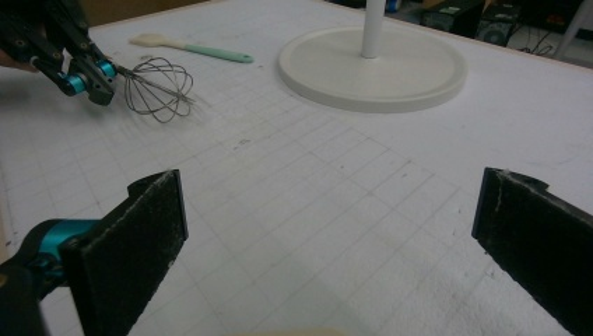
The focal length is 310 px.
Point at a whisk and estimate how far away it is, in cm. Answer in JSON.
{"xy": [160, 100], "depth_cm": 30.9}
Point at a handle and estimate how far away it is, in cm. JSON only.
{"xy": [234, 56], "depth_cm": 37.1}
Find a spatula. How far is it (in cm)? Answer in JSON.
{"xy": [147, 39], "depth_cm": 42.6}
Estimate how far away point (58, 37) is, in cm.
26.9
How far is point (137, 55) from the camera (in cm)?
39.9
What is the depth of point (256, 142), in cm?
25.1
